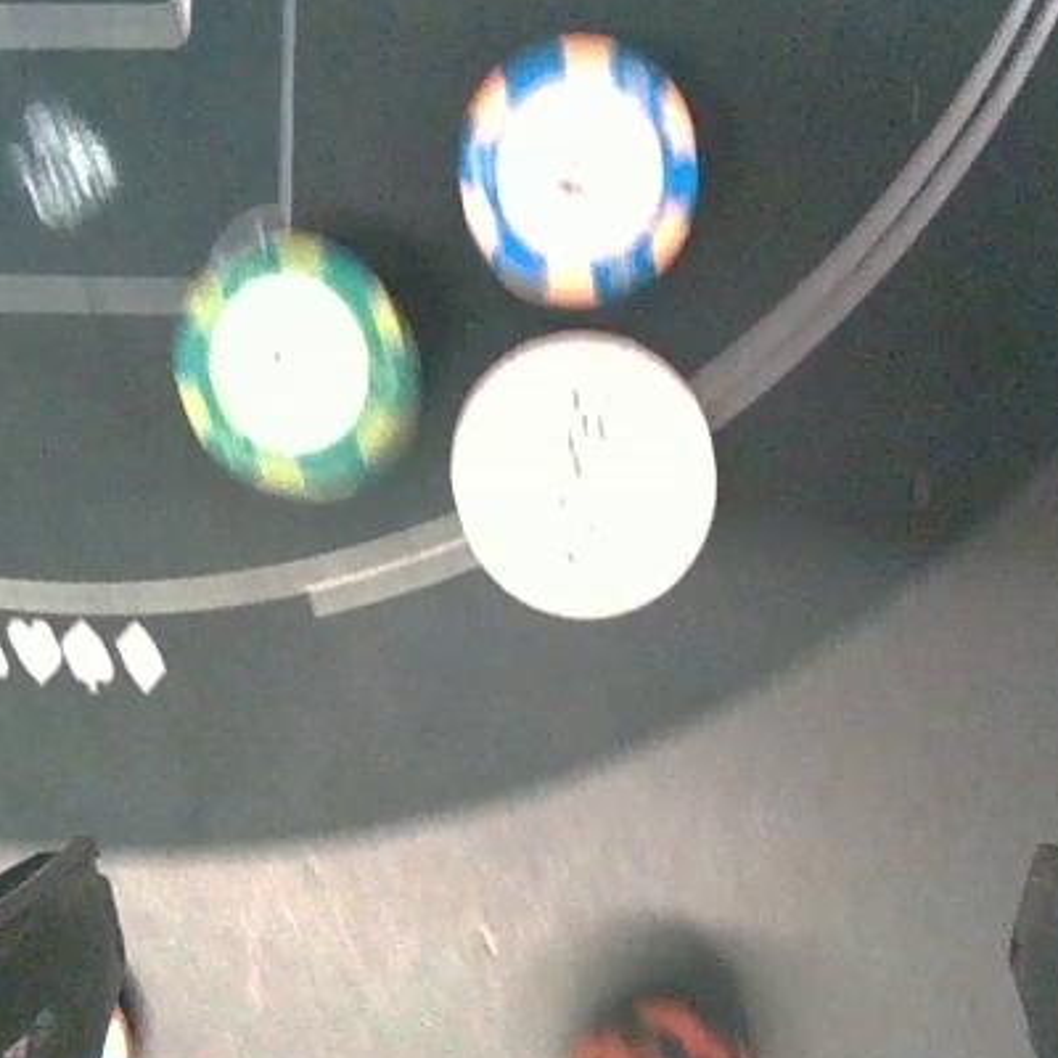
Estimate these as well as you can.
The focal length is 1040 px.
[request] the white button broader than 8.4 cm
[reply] No
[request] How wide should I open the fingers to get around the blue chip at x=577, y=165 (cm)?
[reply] ~4.1 cm
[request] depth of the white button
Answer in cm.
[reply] ~18.5 cm
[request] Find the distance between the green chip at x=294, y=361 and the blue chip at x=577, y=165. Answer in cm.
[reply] ~5.8 cm
